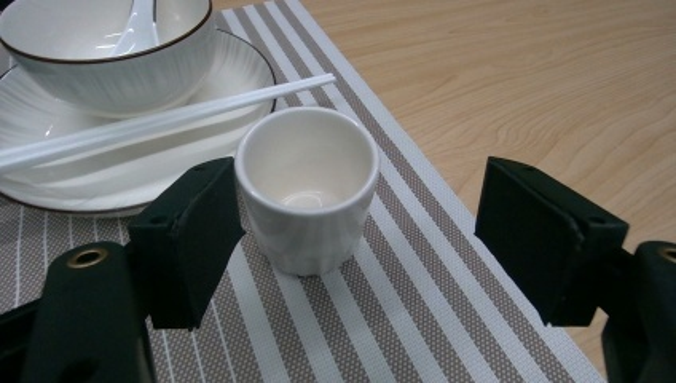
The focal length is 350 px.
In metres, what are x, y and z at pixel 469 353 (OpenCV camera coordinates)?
(0.066, 0.081, 0.173)

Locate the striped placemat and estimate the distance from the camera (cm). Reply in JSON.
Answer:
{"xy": [415, 280], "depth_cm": 19.4}

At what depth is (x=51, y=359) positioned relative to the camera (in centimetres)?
4.8

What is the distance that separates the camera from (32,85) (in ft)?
0.781

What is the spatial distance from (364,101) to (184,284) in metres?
0.236

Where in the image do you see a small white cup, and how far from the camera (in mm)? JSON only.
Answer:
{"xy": [308, 187], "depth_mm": 211}

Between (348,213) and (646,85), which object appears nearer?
(348,213)

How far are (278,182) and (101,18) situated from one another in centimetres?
17.4

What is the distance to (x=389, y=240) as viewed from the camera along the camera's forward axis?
0.209 meters

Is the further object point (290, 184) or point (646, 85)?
point (646, 85)

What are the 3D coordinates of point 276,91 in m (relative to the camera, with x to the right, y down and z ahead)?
(-0.041, -0.066, 0.230)

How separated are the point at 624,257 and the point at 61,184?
0.264m

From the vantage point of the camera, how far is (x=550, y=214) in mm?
79

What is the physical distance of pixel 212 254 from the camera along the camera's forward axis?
0.088 meters

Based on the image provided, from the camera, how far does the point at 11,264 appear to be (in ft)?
0.610

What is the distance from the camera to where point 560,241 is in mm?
77

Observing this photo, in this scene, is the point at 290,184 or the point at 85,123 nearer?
the point at 290,184

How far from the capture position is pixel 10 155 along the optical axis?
17.8cm

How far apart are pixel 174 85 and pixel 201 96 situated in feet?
0.202
